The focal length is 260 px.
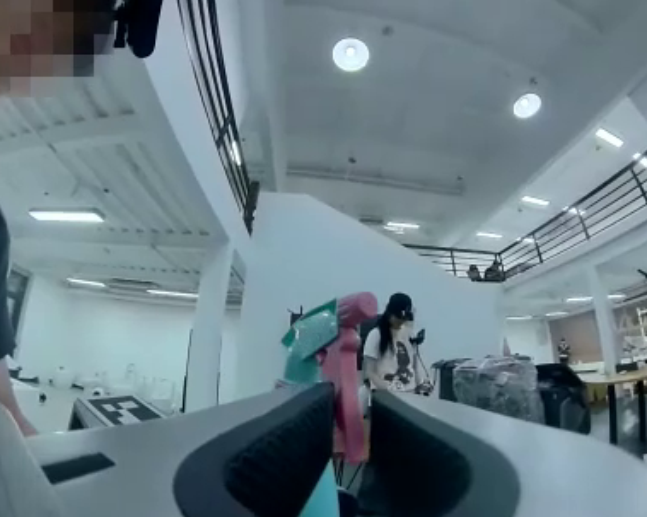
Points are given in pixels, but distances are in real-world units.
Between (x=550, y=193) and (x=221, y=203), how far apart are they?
6915 mm

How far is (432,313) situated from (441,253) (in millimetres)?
2911

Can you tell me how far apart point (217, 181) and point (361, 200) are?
4752 millimetres

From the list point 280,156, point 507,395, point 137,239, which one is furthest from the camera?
point 280,156

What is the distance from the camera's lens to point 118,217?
8.684 ft

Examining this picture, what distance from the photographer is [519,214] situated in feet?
18.421

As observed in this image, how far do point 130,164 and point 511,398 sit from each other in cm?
367.7

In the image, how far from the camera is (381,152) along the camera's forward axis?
5.116 m

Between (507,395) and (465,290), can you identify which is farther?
(465,290)

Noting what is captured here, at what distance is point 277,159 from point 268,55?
2048mm

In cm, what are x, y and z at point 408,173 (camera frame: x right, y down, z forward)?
(190.3, -195.6, 549.0)

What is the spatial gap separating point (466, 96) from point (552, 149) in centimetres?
231.7

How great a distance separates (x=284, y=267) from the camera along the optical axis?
3.290 meters

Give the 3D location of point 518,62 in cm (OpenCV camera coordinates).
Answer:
(305.0, -326.0, 289.0)

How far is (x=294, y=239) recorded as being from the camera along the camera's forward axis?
3442mm

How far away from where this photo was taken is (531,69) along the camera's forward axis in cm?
288.8

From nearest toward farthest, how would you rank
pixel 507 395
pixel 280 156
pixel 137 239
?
1. pixel 507 395
2. pixel 137 239
3. pixel 280 156

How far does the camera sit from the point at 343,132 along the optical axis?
15.720 feet

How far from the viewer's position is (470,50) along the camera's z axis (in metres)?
2.992

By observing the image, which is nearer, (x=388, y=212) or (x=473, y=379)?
(x=473, y=379)

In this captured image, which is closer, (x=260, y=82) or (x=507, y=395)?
(x=507, y=395)

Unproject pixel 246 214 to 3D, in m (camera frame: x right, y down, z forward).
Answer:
(-1.065, -0.610, 3.533)

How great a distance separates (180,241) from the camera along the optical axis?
2.883 meters
